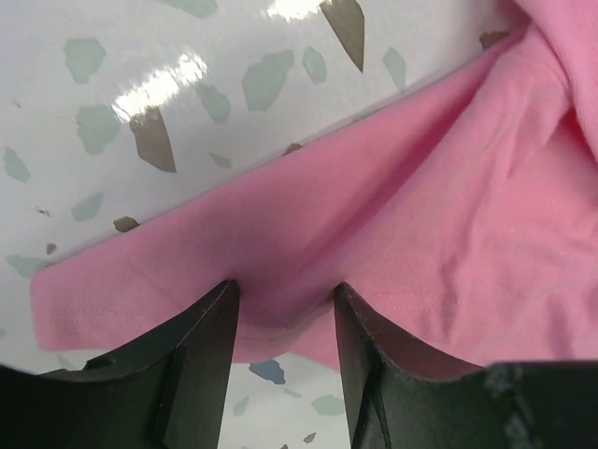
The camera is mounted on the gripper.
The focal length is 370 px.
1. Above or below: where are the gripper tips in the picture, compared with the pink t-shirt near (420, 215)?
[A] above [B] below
B
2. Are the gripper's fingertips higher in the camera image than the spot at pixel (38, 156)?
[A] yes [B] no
B
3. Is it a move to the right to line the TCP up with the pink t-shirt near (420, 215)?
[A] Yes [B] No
A
